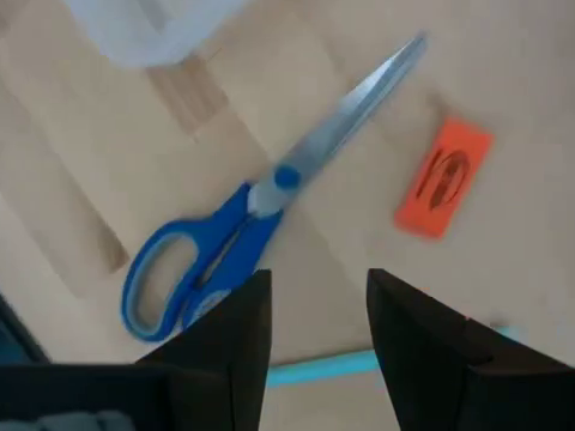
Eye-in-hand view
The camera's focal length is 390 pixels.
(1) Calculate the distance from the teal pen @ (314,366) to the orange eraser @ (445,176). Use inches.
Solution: It comes to 4.4 inches.
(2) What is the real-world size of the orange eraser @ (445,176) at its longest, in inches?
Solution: I make the orange eraser @ (445,176) about 2.0 inches.
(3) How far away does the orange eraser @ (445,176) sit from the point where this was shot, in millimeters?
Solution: Depth: 160 millimeters.
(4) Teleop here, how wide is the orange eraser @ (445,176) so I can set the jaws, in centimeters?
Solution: The orange eraser @ (445,176): about 2.1 centimeters.
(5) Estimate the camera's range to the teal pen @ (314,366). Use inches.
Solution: Somewhere near 7.7 inches.
